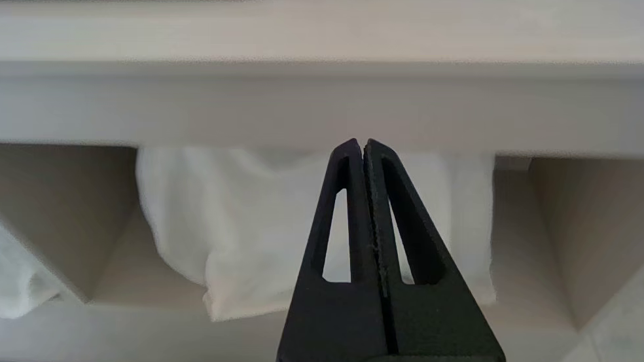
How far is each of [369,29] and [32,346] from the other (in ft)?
3.421

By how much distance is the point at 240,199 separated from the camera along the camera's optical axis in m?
0.614

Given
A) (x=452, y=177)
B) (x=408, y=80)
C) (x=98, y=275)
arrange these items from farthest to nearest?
(x=98, y=275), (x=452, y=177), (x=408, y=80)

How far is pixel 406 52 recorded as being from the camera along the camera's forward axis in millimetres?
317

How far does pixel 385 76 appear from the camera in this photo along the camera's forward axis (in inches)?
12.62

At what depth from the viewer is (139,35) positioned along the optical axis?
353 mm

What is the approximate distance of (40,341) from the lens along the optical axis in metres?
0.917

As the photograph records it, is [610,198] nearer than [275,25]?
No

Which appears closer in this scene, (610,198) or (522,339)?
(610,198)

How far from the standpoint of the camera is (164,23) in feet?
1.188

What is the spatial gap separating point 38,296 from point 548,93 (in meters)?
0.830

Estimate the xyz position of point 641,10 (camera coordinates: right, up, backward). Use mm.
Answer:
(261, 139, -339)

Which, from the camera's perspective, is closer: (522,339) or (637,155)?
(637,155)

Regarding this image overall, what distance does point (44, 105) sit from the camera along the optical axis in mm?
379

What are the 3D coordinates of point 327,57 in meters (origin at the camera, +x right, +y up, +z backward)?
(0.004, 0.093, -0.316)

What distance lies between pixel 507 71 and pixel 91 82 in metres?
0.329

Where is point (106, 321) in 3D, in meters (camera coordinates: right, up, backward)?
(-0.400, -0.260, -0.795)

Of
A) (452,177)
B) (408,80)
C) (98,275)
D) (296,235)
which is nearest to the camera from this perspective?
(408,80)

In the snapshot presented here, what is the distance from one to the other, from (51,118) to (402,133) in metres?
0.320

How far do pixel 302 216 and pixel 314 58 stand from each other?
0.340m

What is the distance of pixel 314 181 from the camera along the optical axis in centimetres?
58.2

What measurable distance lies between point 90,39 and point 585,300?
72.8 centimetres

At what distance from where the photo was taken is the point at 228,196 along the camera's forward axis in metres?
0.613
